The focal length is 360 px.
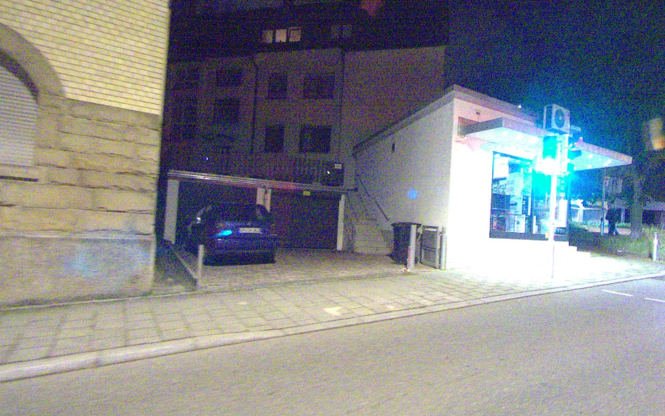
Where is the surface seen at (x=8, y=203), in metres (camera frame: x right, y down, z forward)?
(-4.17, -0.06, 4.71)

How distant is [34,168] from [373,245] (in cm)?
919

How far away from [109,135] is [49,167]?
2.73ft

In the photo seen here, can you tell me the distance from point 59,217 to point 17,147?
1.05 m

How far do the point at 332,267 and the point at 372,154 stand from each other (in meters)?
7.15

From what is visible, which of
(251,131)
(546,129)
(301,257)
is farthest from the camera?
(251,131)

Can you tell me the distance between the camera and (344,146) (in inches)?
687

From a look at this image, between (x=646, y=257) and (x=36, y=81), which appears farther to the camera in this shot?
(x=646, y=257)

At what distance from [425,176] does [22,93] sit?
8.43m

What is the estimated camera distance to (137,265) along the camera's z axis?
539 cm

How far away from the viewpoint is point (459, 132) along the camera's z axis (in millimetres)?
8855

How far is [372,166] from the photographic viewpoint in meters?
14.2

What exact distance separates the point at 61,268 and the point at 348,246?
345 inches

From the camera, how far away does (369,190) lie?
1439cm

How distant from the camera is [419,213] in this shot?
397 inches

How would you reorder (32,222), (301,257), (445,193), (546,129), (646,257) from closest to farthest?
(32,222), (445,193), (301,257), (546,129), (646,257)

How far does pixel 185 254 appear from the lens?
907 centimetres

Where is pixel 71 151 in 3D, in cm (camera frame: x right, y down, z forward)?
(-359, -75, 503)

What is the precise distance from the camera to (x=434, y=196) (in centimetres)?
934

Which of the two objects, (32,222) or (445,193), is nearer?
(32,222)

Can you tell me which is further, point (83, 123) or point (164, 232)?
point (164, 232)

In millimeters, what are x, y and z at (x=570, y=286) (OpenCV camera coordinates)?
(4785, 1523, 7237)

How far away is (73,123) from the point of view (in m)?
5.02
